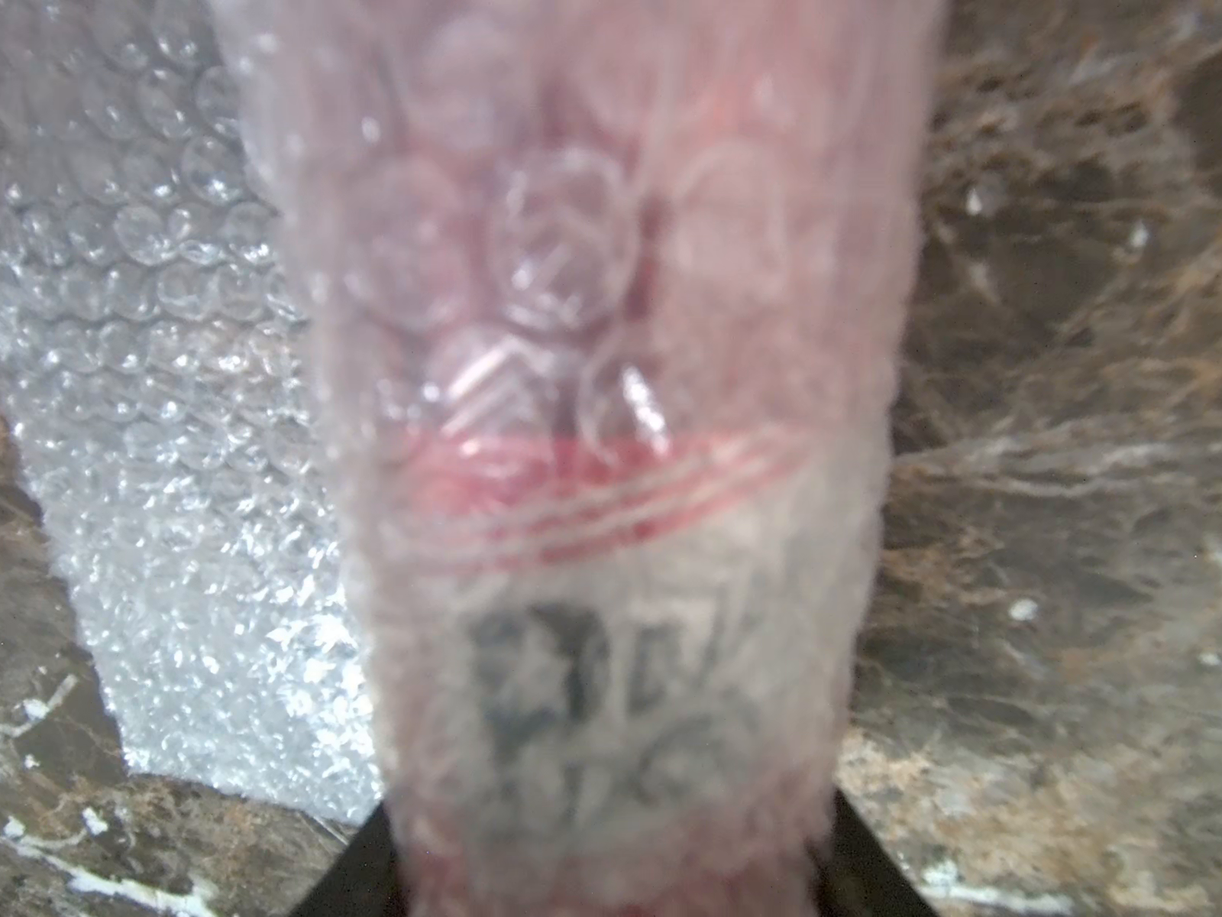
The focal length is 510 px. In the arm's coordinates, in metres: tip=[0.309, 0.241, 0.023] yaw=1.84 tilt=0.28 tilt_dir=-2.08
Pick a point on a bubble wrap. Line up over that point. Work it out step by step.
Bubble wrap: at (108, 275)
Spot straight below the gripper: (629, 694)
Error right in the image ~ -0.105 m
Error up in the image ~ 0.079 m
Image right, in the arm's axes = (cos(yaw), sin(yaw)) = (cos(1.84), sin(1.84)) = (-0.266, 0.964)
Image up, in the arm's axes = (-sin(yaw), cos(yaw)) = (-0.964, -0.266)
Move = error right * image right + error up * image up = -0.105 * (-0.266, 0.964) + 0.079 * (-0.964, -0.266) = (-0.048, -0.122) m
Goal = tip + move = (0.309, 0.241) + (-0.048, -0.122) = (0.261, 0.119) m
Length of the move = sqrt((-0.048)**2 + (-0.122)**2) = 0.131 m
Already lined up (within 0.02 m)? 0.131 >= 0.02, so no
